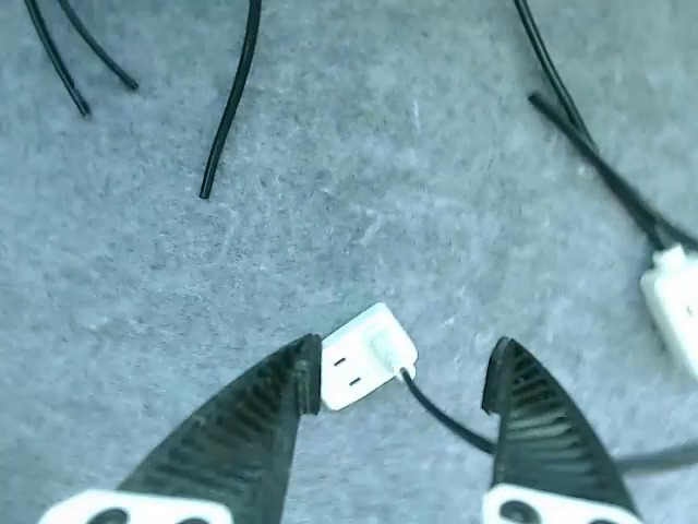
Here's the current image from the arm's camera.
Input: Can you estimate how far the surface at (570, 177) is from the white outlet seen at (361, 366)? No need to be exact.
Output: 12 centimeters.
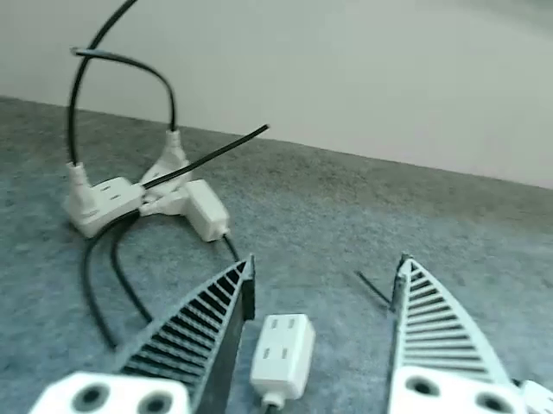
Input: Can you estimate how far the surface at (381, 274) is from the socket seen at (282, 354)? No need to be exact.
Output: 16 centimeters.
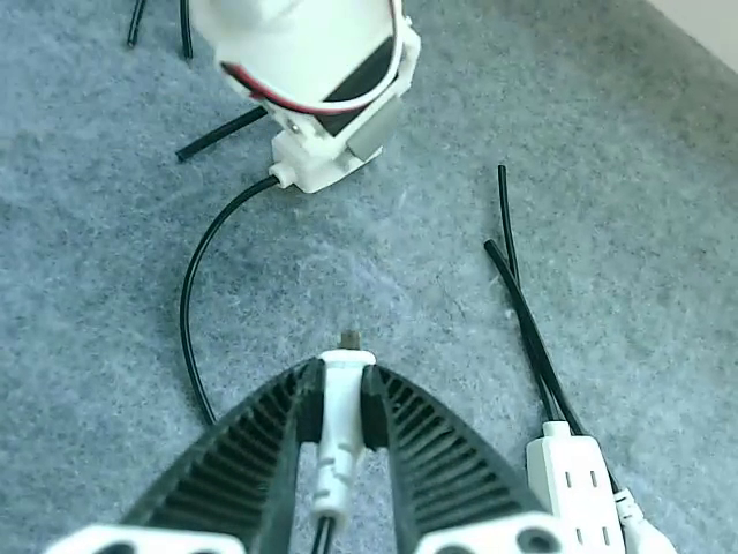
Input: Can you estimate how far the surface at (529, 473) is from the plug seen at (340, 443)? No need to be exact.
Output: 14 centimeters.
